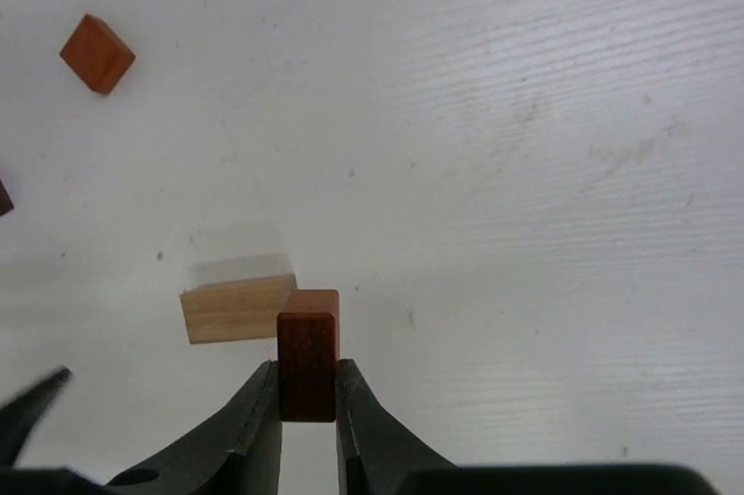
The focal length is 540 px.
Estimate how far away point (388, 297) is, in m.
0.300
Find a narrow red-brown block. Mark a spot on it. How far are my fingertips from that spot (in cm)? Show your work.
Where the fingertips would meet: pixel (310, 371), depth ≈ 14.9 cm
Narrow red-brown block: pixel (309, 314), depth ≈ 13.4 cm
Forward = object depth - fingertip depth = 13.4 - 14.9 = -1.5 cm
Right of the fingertips ≈ 0.0 cm
Down from the fingertips ≈ -1.6 cm
Total distance = √(forward² + right² + down²) = √((-1.5)² + 0.0² + (-1.6)²) = 2.2 cm
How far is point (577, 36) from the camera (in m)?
0.251
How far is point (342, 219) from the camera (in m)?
0.297
